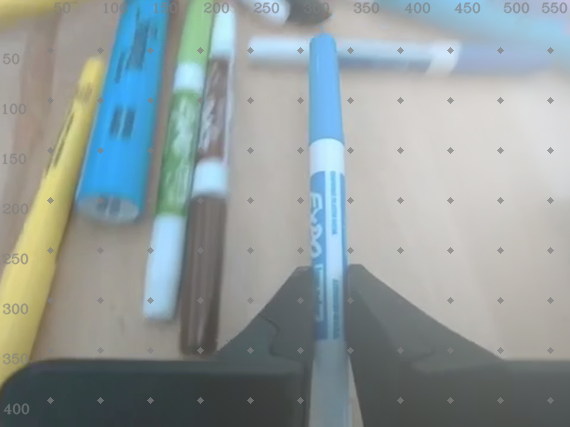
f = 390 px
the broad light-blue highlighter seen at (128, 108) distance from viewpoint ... 0.12 m
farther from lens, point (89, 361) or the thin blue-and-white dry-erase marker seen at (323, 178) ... the thin blue-and-white dry-erase marker seen at (323, 178)
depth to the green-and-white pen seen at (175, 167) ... 0.12 m
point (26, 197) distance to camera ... 0.12 m
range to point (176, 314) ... 0.11 m
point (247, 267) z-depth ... 0.12 m
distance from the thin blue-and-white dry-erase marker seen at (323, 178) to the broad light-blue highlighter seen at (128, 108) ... 0.06 m
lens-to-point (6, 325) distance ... 0.09 m
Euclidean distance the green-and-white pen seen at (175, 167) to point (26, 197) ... 0.05 m
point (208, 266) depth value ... 0.11 m
